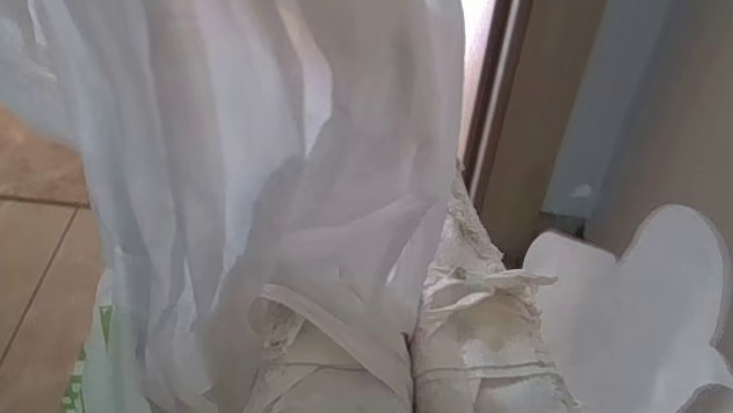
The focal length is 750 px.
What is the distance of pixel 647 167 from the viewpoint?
2.572ft

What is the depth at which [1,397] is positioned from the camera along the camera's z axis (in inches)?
31.57

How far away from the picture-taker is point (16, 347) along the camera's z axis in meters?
0.85

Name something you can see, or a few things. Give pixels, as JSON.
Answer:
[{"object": "trash bag", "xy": [222, 52]}]

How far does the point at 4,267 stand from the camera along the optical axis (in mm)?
932

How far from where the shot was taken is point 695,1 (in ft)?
2.31

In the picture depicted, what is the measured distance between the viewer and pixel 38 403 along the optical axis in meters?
0.80

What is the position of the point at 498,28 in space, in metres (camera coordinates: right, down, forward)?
(0.141, -0.194, 0.829)

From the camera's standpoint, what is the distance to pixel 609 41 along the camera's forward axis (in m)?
0.79

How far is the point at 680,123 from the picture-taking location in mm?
717

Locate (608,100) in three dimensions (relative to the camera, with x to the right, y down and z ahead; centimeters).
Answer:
(26.3, -11.7, 84.5)
